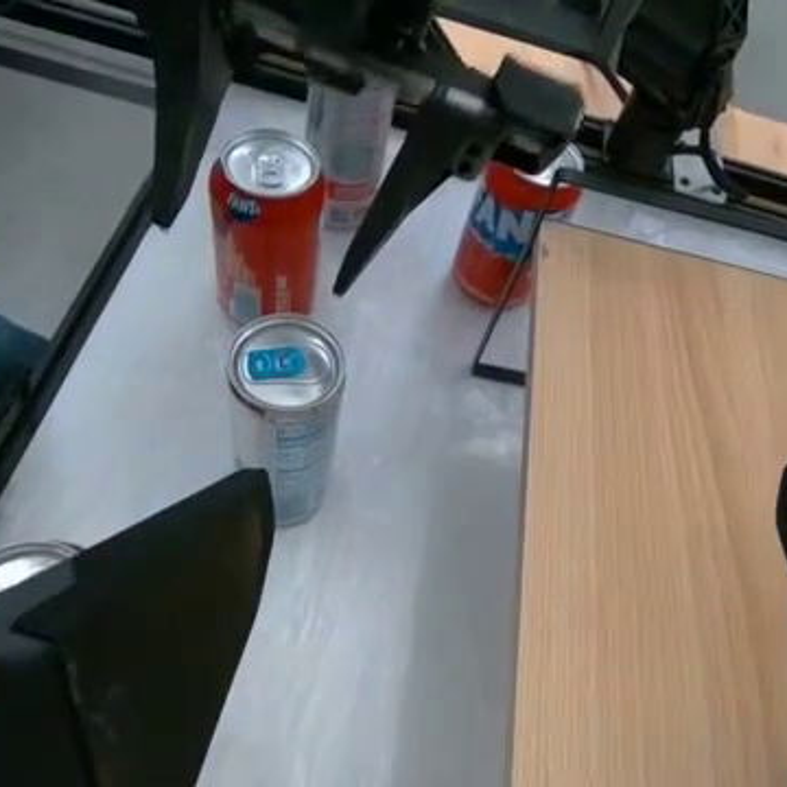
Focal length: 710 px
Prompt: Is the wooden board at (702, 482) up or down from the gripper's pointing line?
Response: down

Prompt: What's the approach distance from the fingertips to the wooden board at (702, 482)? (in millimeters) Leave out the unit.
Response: 186

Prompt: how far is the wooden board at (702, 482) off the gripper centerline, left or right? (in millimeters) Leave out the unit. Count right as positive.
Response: 97

